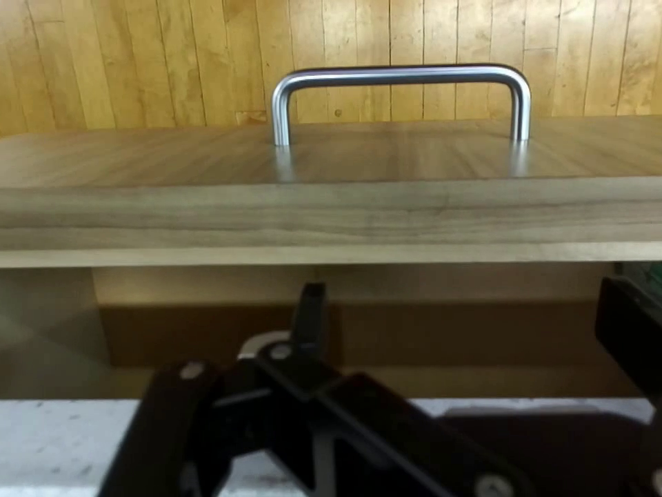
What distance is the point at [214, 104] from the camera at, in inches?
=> About 36.9 in.
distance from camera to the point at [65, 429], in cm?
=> About 15.1 cm.
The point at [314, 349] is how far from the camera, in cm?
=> About 12.4 cm.
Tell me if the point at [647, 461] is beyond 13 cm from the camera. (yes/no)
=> No.
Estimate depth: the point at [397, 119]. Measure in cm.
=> About 91.0 cm.
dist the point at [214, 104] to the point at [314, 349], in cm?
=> About 88.7 cm.
